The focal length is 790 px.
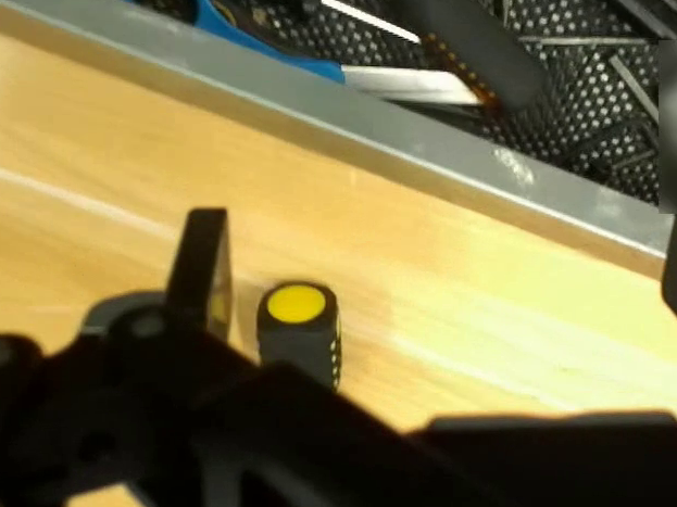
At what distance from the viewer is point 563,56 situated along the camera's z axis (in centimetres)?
38.5

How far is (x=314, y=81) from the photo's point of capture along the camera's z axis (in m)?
0.308

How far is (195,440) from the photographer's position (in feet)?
0.318

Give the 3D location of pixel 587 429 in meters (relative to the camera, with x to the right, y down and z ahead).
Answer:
(0.030, 0.021, 0.097)

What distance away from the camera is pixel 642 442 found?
95 millimetres

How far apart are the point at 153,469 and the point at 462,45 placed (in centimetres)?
28.0

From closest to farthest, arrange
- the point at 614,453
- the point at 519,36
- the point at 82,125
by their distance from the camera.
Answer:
1. the point at 614,453
2. the point at 82,125
3. the point at 519,36

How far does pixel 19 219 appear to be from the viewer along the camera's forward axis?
304mm

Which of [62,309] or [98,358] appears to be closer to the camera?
[98,358]

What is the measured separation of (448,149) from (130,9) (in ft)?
0.441

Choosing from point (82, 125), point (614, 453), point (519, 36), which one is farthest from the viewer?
point (519, 36)

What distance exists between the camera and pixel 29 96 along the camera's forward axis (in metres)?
0.273

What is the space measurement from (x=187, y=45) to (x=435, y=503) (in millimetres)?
251

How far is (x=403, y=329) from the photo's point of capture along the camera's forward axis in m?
0.315

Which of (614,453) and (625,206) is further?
(625,206)

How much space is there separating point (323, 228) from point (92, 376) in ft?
0.615

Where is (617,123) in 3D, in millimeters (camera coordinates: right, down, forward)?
(143, -67, 403)

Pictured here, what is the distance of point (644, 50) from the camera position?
379 mm

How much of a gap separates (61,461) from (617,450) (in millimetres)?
67

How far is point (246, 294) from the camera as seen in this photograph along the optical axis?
1.027 feet

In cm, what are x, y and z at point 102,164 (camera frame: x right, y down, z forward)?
(-8.5, -3.2, 28.6)

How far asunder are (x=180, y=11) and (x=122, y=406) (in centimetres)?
30.3

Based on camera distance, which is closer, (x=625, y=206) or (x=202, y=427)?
(x=202, y=427)
